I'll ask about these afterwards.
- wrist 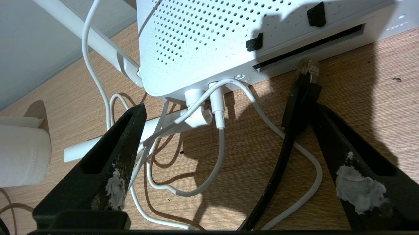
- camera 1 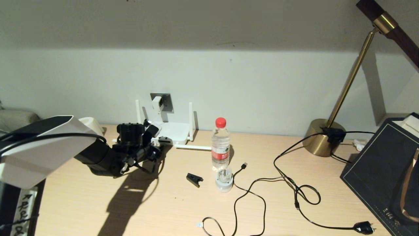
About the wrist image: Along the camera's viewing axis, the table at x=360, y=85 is 118 millimetres out.
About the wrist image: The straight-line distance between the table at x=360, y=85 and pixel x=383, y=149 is 36 millimetres.
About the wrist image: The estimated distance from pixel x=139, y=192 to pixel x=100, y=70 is 160 millimetres.
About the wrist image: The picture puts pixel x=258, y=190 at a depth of 144 millimetres.
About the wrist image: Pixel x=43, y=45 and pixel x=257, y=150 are 311 millimetres apart.
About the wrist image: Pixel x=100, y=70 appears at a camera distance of 260 millimetres.
